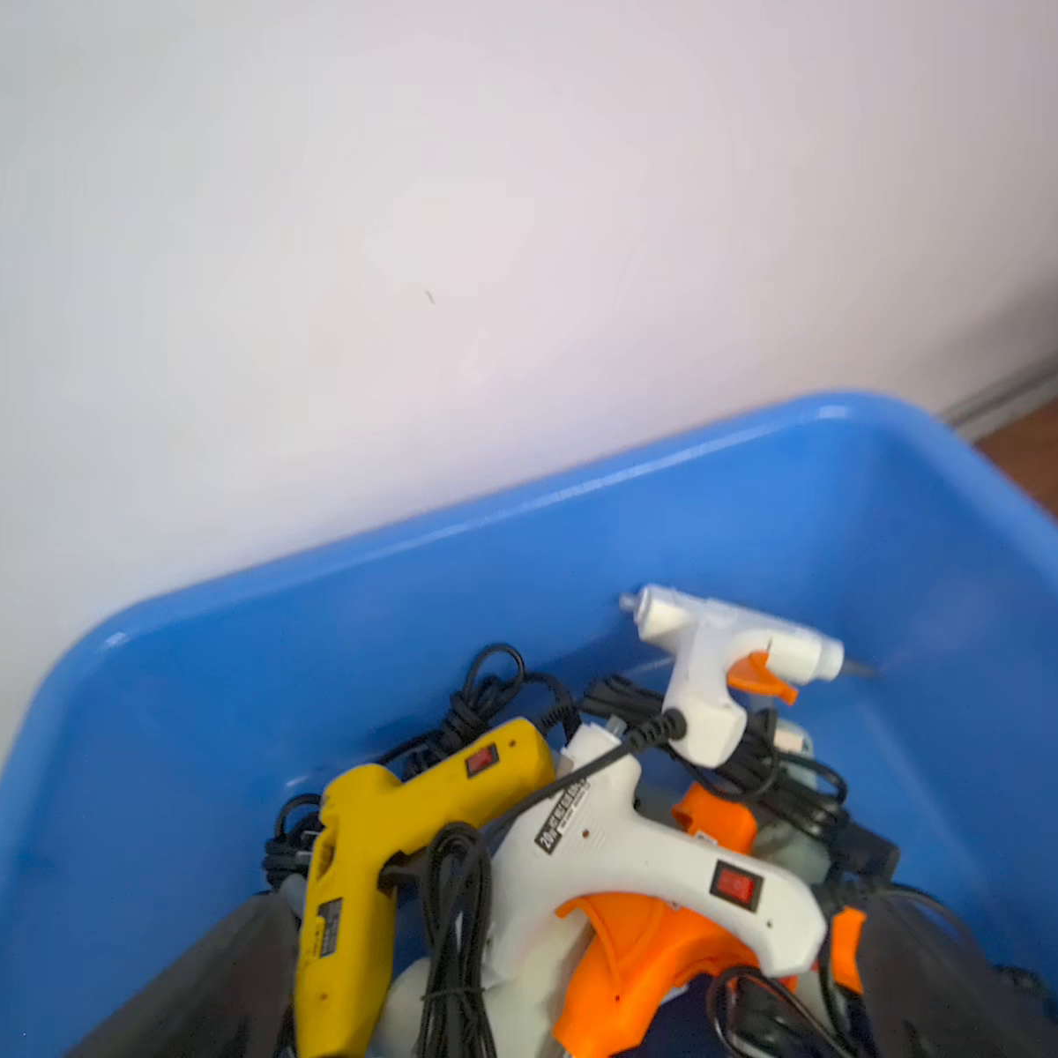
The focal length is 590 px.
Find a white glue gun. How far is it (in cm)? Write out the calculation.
Location: (583, 846)
Edge pixels: (494, 872), (771, 864)
Apparent size = √((771 − 494)² + (872 − 864)²) = 277 px
True size ≈ 9.2 cm
Depth = focal length × true size ÷ apparent size = 590 × 9.2 ÷ 277 = 19.6 cm
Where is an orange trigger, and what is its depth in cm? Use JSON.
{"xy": [748, 677], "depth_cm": 23.3}
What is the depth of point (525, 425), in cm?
27.1
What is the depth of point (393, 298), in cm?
21.2
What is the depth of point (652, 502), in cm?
26.4
